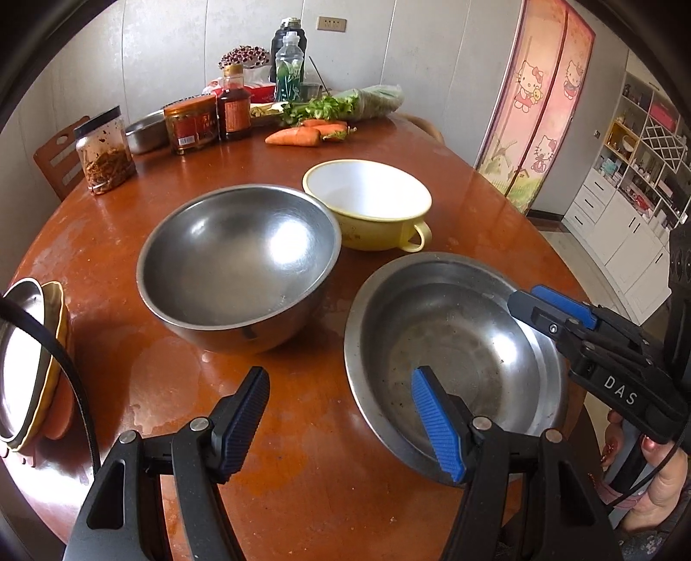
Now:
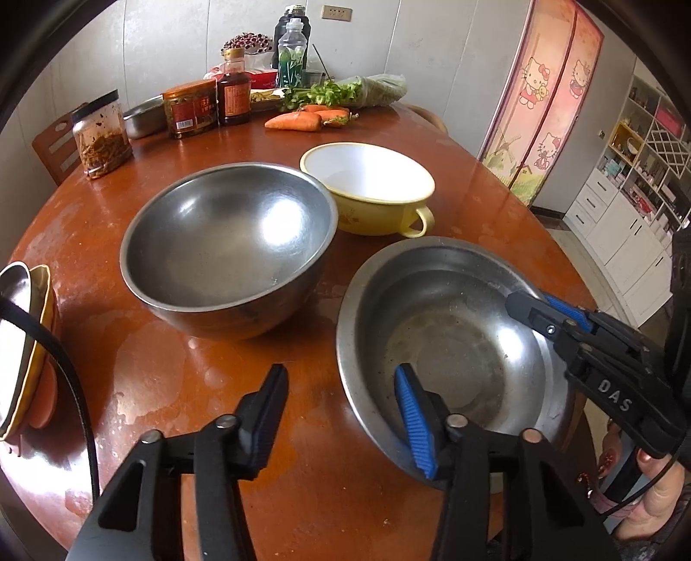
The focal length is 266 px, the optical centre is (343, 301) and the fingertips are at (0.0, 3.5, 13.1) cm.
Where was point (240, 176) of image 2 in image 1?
[246, 197]
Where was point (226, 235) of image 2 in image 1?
[235, 255]
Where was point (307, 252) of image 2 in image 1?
[313, 270]
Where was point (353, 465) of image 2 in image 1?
[361, 467]
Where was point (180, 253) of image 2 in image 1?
[192, 272]
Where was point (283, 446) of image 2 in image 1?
[295, 450]
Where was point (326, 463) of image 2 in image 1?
[335, 465]
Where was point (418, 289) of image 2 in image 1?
[417, 302]
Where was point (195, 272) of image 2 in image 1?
[208, 291]
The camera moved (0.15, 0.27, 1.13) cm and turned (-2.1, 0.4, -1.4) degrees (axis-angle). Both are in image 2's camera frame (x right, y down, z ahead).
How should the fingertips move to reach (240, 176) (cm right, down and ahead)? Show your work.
Match in image 1: (246, 197)
Lens distortion: too large to triangulate
Depth by eye ≈ 14.7 cm
Right of the camera ≈ -6.6 cm
Down from the camera ≈ -8.0 cm
Offset = (right, down, depth) - fingertips = (-6.6, -8.0, 14.7) - (0.0, 3.5, 13.1) = (-6.6, -11.5, 1.6) cm
Is that point where the fingertips would close? no
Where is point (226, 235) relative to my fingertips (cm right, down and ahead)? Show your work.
Match in image 1: (235, 255)
Lens distortion: small
Without the rotation = (235, 255) rotated by (2.1, -0.4, 1.4) degrees = (233, 242)
Parallax in x = 233 - 226 = 7 px, too small to triangulate
Depth by eye ≈ 14.9 cm
Right of the camera ≈ -7.2 cm
Down from the camera ≈ -4.0 cm
Offset = (right, down, depth) - fingertips = (-7.2, -4.0, 14.9) - (0.0, 3.5, 13.1) = (-7.2, -7.5, 1.8) cm
Is that point where the fingertips would close? no
